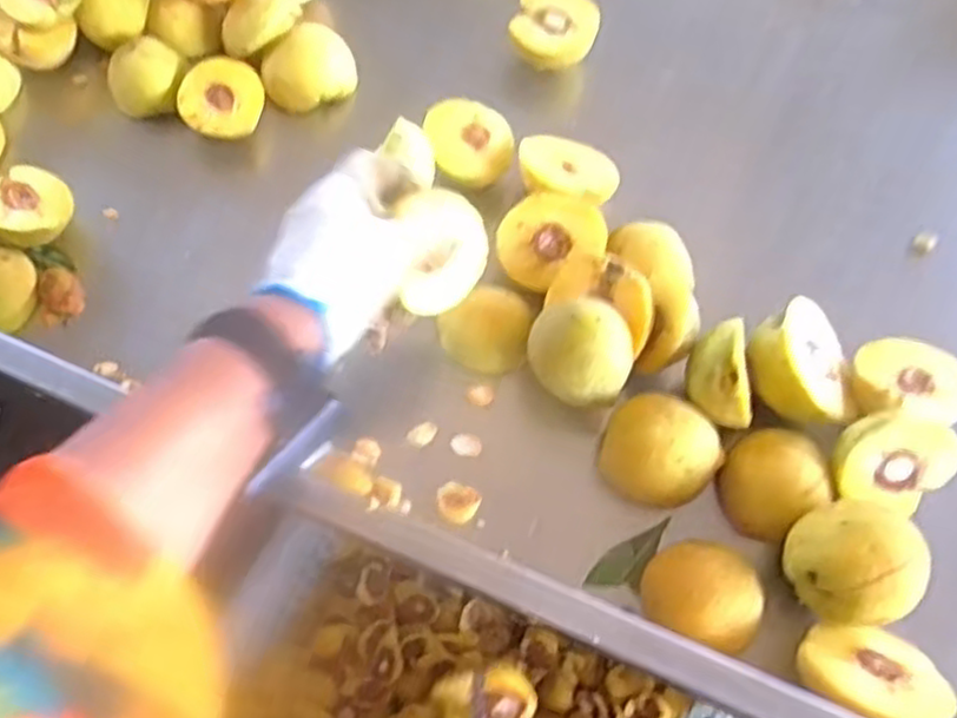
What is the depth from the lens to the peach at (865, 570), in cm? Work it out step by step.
Edge pixels: (780, 562), (931, 562)
Real size across the view ≈ 7.8 cm
Apparent size = 931 − 780 = 151 px
Focal length ≈ 820 px
Depth = focal length × real size ÷ apparent size = 820 × 7.8 ÷ 151 = 42.4 cm
